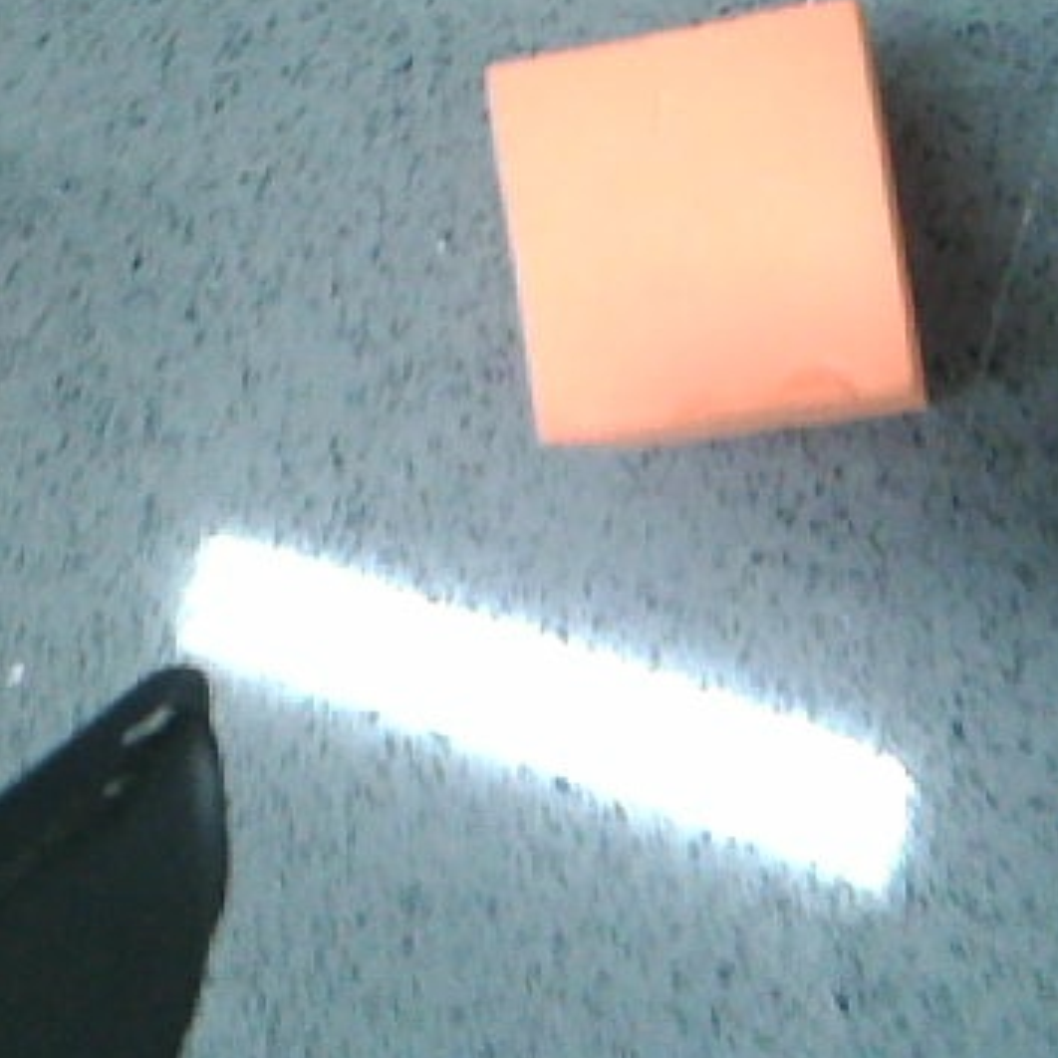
> What's the grasp width for the orange cube at (700, 192) in centimeters?
roughly 6 centimetres
